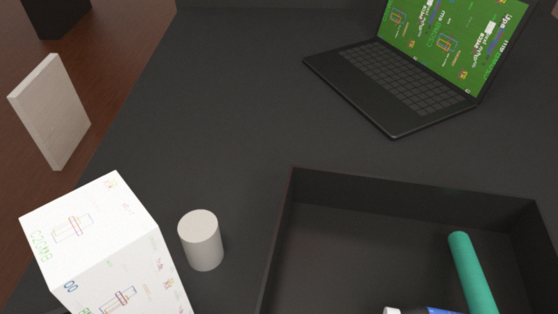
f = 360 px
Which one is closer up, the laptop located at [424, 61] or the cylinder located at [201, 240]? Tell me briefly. Should be the cylinder.
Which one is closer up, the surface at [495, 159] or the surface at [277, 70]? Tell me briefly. Should be the surface at [495, 159].
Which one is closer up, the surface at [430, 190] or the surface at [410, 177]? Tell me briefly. Should be the surface at [430, 190].
